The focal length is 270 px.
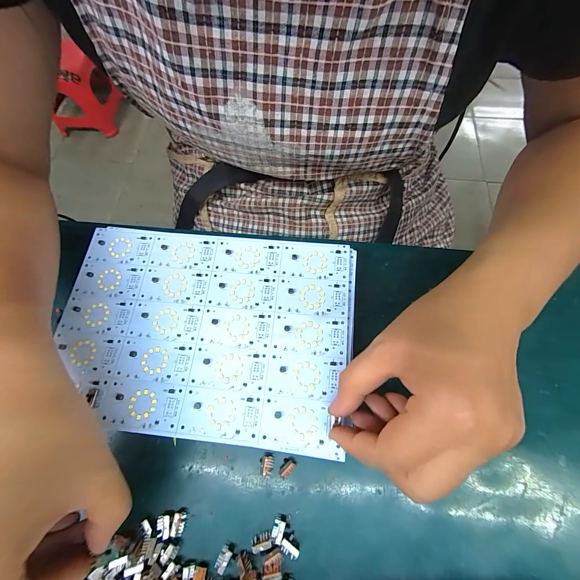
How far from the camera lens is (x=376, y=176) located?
25.8cm

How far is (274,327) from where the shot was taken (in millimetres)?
217

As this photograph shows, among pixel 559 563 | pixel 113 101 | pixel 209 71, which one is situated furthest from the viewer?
pixel 113 101

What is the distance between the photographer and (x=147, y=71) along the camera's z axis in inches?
6.52

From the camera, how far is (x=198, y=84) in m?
0.155

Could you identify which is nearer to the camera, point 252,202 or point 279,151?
point 279,151

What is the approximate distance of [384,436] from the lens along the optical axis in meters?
0.138

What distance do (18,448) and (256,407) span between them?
128mm

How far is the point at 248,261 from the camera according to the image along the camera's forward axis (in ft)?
0.777

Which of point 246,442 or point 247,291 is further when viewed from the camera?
point 247,291

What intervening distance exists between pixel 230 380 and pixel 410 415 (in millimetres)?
128

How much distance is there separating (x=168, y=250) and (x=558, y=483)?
35.6 centimetres

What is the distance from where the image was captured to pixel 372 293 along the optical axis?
0.814 ft

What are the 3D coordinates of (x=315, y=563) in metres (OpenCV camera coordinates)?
(0.017, 0.187, 0.182)

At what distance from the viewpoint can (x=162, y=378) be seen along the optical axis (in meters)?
0.205

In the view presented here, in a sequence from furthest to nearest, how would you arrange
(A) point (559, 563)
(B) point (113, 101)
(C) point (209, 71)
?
1. (B) point (113, 101)
2. (A) point (559, 563)
3. (C) point (209, 71)

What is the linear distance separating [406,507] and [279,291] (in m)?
0.182

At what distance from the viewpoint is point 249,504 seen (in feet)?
0.636

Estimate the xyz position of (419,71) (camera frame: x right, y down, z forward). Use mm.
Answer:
(73, -123, 149)

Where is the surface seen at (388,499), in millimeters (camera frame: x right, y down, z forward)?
(71, 151, 191)

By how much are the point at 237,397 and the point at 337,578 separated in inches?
5.33

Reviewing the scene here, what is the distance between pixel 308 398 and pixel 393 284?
0.131 m
